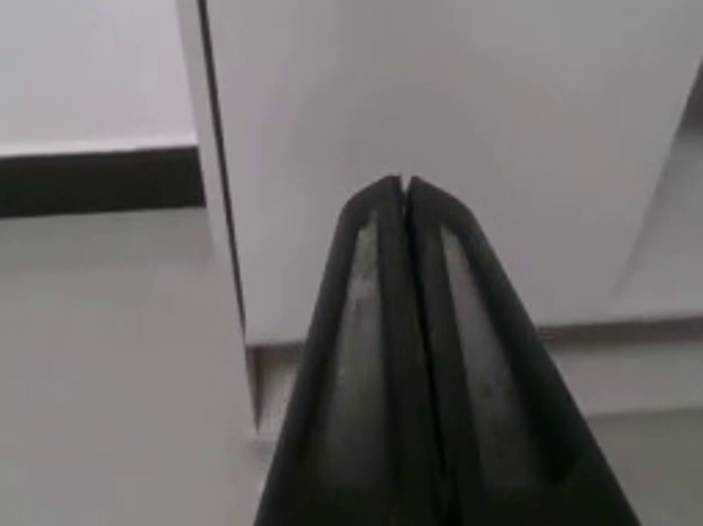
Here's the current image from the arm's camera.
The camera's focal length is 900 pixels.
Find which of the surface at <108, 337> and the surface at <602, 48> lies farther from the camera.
surface at <108, 337>
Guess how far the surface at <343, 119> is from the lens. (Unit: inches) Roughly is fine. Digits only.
19
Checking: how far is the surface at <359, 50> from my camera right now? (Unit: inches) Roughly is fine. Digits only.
18
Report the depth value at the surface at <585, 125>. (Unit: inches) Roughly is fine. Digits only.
20
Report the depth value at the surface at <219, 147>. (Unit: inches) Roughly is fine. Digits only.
19
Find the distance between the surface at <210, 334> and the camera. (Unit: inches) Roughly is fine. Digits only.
31
